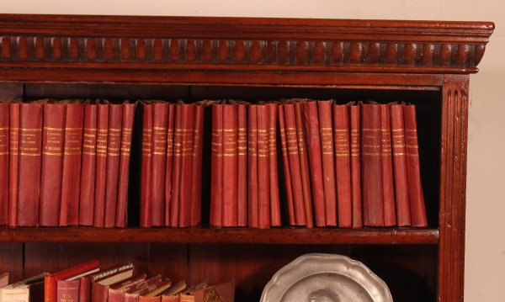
**Question:** Give an estimate of the overall length of the red clothbound book at [124, 163]. Reply in plain English.
**Answer:** close to 0.193 m

**Question:** What is the longest dimension of the faded red book cover at [327, 161]? Reply in plain English.
**Answer:** around 0.197 m

**Question:** So how far away from us is the red clothbound book at [124, 163] in this picture? Reply in plain English.
**Answer:** 1.111 m.

